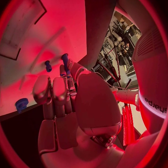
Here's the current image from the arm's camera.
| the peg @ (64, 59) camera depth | 4.7 inches. |
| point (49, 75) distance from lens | 5.5 inches. |
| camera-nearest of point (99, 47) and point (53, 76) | Point (53, 76). |
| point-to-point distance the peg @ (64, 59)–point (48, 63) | 1.6 inches. |
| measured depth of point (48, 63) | 3.7 inches. |
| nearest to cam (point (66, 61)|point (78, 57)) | Point (66, 61). |
